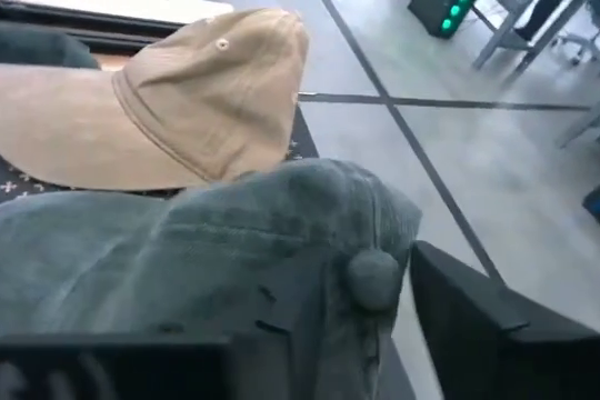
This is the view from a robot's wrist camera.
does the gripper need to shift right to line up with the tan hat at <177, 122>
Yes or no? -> no
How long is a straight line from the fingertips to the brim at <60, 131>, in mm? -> 217 millimetres
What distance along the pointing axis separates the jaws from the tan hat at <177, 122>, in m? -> 0.148 metres
